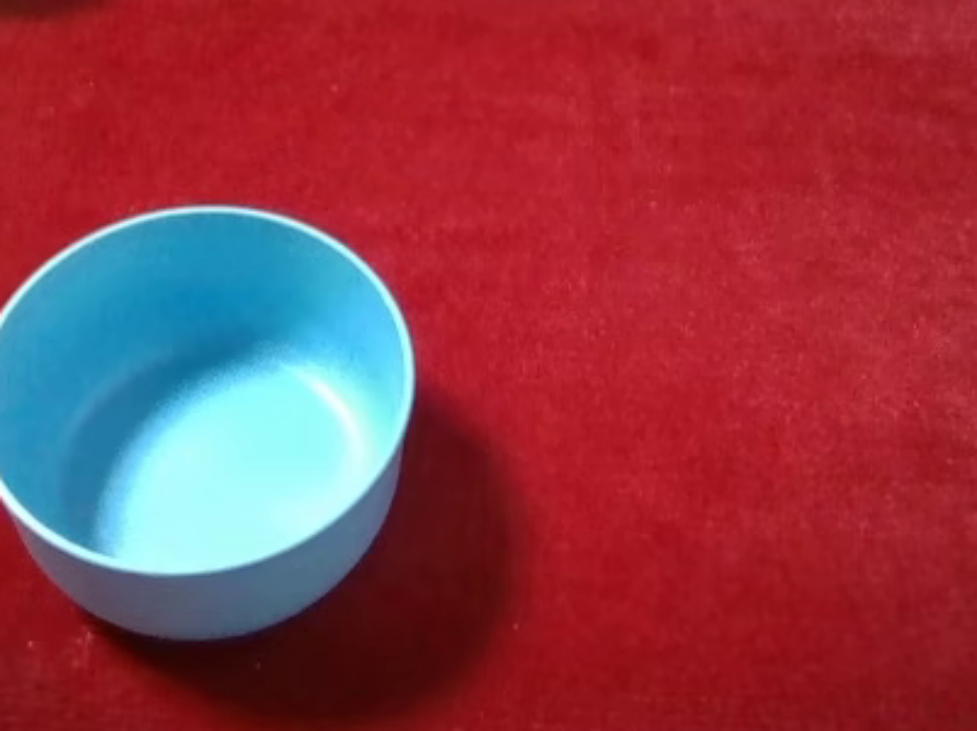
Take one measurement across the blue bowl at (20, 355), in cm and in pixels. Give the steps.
True size ≈ 11.8 cm
Opposite edges: (98, 232), (317, 602)
Size in the image = sqrt((317 - 98)^2 + (602 - 232)^2) = 430 px
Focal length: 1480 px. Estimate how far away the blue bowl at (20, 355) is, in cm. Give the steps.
Depth = focal length * true size / size in the image = 1480 * 11.8 / 430 = 40.6 cm
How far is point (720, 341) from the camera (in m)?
0.468
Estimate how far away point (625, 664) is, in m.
0.398
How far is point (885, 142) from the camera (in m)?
0.529
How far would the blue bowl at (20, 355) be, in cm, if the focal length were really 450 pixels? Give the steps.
Depth = focal length * true size / size in the image = 450 * 11.8 / 430 = 12.3 cm
